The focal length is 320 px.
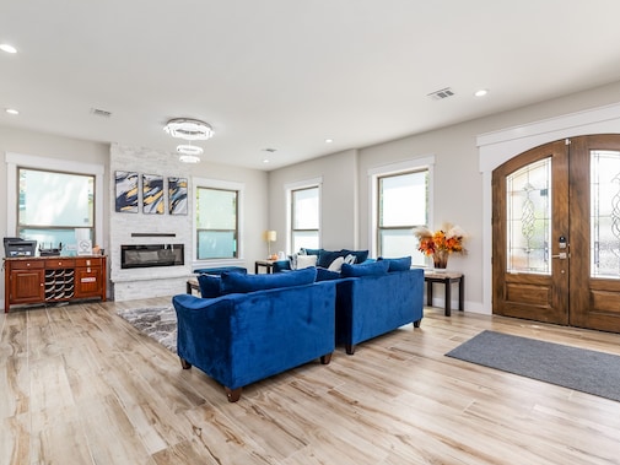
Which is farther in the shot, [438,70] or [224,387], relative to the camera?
[438,70]

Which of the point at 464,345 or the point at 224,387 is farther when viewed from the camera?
the point at 464,345

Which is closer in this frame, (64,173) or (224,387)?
(224,387)

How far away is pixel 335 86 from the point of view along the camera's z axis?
3809 millimetres

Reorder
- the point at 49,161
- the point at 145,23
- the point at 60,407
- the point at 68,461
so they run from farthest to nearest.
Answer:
the point at 49,161 > the point at 145,23 > the point at 60,407 > the point at 68,461

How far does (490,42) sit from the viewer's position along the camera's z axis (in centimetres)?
298

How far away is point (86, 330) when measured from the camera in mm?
4015

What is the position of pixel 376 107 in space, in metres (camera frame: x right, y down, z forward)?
(0.90, -1.71, 4.45)

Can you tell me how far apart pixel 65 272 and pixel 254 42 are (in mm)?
4951

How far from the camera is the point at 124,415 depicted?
2.12m

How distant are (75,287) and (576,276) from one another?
742cm

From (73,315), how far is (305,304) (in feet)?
13.4

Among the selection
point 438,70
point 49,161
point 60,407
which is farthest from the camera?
point 49,161

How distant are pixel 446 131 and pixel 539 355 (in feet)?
11.6

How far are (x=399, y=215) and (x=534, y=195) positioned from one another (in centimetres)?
216

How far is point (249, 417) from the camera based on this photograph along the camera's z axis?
2.11m

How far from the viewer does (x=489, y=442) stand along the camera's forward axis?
188cm

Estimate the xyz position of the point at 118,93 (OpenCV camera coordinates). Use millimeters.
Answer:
(-2343, -1696, 3920)

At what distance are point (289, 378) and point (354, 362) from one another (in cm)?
69

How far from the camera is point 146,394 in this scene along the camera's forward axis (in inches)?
94.9

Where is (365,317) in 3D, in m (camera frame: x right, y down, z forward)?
(0.57, 0.88, 3.36)

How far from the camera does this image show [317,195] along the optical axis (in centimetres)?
760

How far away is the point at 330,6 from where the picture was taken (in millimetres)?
2486
